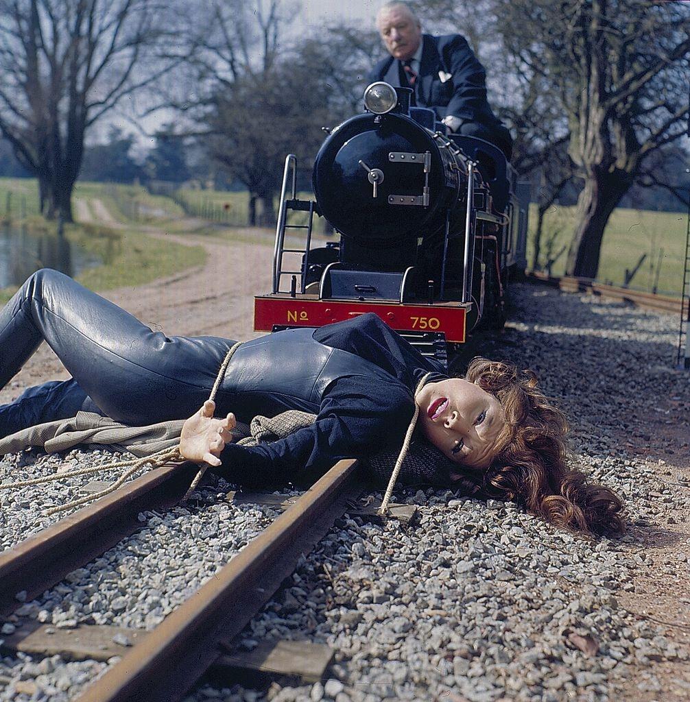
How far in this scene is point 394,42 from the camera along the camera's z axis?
8.76 m

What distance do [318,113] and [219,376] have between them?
1655 inches

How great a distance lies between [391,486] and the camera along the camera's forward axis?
12.1 ft

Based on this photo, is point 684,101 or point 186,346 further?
point 684,101

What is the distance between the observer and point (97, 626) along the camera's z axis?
253cm

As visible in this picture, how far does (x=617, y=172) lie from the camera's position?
71.2 feet

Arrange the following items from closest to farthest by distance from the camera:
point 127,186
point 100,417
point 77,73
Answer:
point 100,417, point 77,73, point 127,186

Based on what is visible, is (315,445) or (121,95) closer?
(315,445)

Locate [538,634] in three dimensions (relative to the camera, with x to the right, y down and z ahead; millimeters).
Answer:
(646, 949, 2803)

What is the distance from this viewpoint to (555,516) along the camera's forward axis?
377 cm

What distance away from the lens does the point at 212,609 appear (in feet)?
8.13

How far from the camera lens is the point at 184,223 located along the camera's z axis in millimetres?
47188

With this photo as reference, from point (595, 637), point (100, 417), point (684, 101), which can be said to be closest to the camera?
point (595, 637)

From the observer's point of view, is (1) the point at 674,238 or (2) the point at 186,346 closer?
(2) the point at 186,346

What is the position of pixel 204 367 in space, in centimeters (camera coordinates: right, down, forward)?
(-67, 8, 397)

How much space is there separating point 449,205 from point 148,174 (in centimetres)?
6783

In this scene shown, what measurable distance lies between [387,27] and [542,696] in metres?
7.53

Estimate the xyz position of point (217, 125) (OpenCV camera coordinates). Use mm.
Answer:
(-7319, -12931, 47938)

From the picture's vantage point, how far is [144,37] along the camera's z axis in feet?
128

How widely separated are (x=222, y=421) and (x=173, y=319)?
31.7ft

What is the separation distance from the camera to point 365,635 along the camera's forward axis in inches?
104

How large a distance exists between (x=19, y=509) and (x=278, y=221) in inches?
164

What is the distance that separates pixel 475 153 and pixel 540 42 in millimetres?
15243
